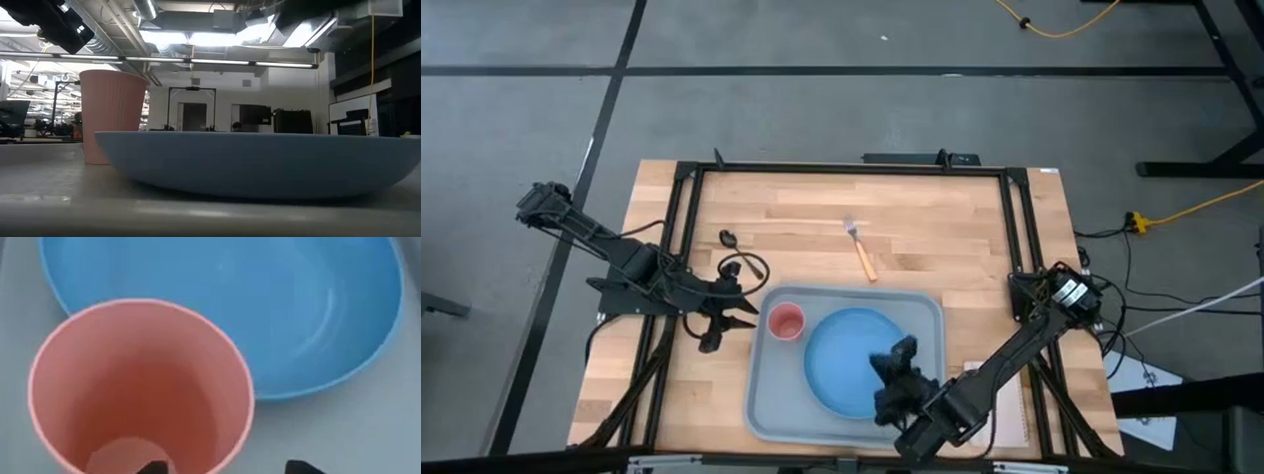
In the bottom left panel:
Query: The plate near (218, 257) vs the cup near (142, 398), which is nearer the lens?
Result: The cup is the nearer one.
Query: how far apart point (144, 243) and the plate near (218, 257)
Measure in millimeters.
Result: It comes to 58 mm.
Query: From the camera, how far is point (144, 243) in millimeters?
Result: 376 mm from the camera.
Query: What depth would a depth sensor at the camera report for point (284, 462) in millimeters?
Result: Somewhere near 297 mm.
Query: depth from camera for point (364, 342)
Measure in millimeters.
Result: That's 337 mm.
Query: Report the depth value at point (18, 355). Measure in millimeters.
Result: Looks like 304 mm.
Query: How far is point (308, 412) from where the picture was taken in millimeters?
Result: Roughly 321 mm from the viewpoint.
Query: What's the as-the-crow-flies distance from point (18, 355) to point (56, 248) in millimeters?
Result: Somewhere around 80 mm.
